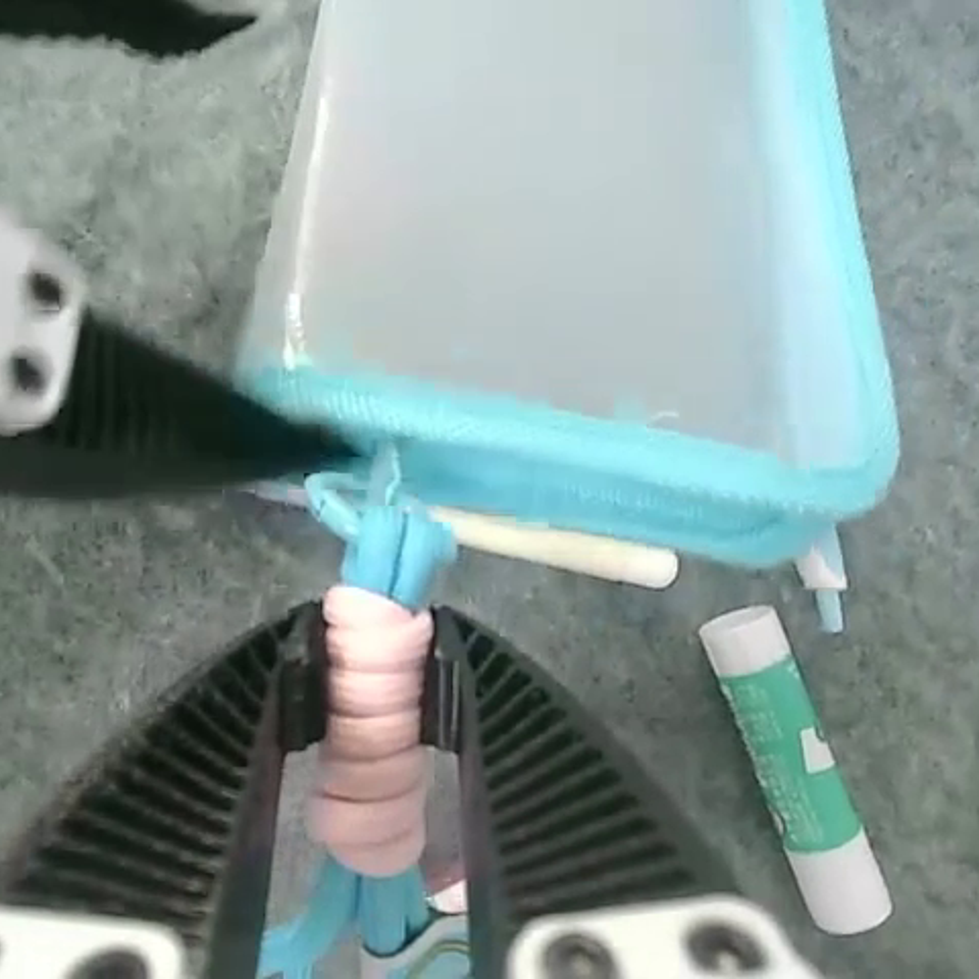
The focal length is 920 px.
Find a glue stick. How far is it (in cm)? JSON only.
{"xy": [796, 765], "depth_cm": 22.7}
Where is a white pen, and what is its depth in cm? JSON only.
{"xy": [561, 547], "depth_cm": 23.5}
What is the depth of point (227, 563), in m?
0.232
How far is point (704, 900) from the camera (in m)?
0.081
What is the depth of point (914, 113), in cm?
26.9
